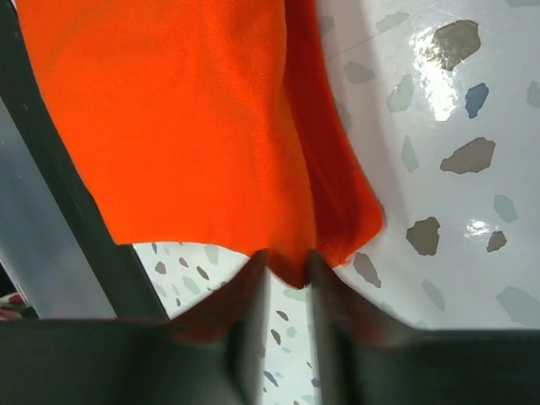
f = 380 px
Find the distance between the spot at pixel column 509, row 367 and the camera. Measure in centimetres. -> 3.0 centimeters
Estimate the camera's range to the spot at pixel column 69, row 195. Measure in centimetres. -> 39.2 centimeters
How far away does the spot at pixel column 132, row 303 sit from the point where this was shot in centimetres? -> 40.4 centimeters
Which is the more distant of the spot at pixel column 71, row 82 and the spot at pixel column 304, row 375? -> the spot at pixel column 304, row 375
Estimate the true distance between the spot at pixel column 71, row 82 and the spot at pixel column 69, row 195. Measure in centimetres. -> 20.6 centimeters
